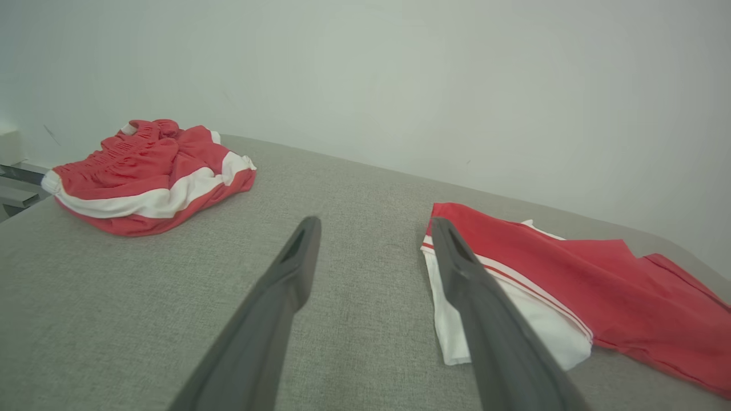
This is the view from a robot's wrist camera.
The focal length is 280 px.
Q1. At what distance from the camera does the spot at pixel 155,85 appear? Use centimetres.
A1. 60.2

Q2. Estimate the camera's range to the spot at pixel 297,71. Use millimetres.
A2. 586

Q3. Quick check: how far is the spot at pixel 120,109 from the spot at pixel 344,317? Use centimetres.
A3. 78.0

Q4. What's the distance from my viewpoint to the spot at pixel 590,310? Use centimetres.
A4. 23.5

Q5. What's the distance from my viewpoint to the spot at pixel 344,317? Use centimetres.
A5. 21.6

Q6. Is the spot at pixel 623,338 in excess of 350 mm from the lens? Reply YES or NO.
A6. NO.

